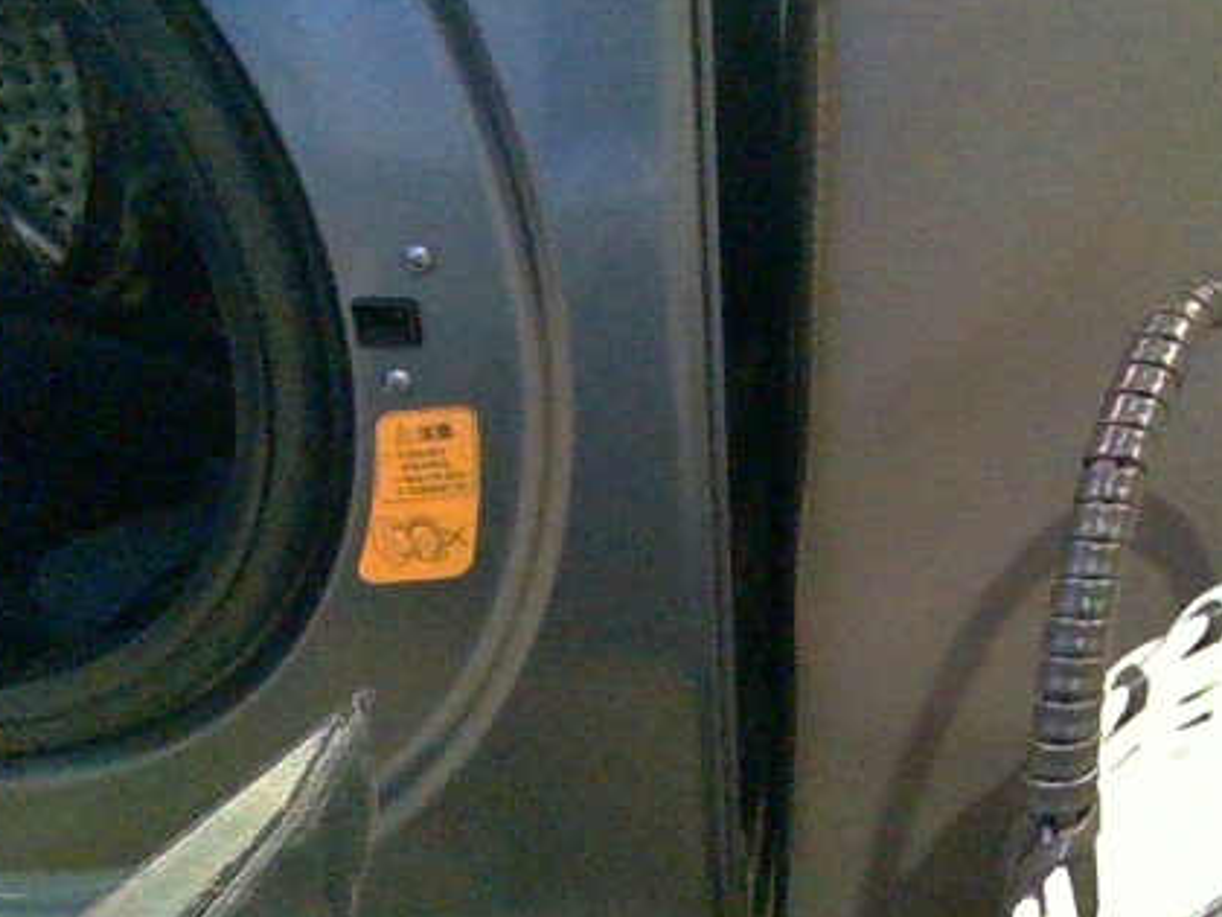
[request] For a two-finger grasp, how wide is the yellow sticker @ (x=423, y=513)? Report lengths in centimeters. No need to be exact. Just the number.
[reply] 3
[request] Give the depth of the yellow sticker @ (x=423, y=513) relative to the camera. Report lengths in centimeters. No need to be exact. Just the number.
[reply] 35
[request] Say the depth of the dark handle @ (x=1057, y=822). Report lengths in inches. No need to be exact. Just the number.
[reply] 8
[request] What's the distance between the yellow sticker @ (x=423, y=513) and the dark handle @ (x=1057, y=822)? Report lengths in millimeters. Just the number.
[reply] 213
